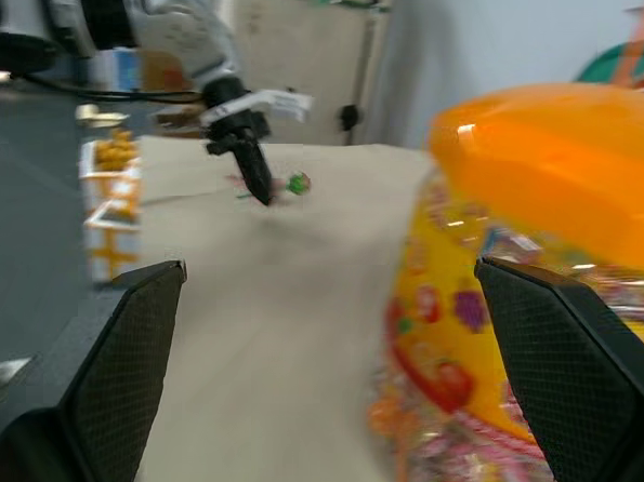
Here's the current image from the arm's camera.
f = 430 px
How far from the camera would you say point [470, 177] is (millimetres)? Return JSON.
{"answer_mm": 161}
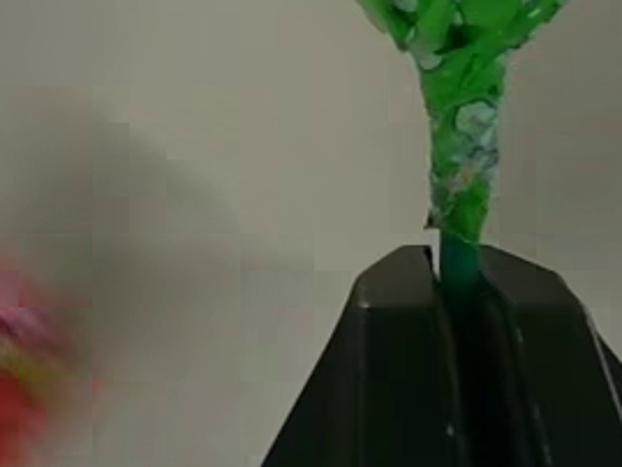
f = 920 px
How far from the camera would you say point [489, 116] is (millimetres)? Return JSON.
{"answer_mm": 87}
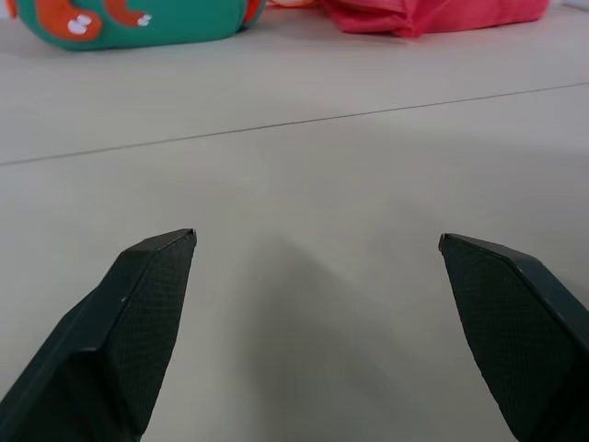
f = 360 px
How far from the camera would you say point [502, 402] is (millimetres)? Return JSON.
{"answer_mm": 71}
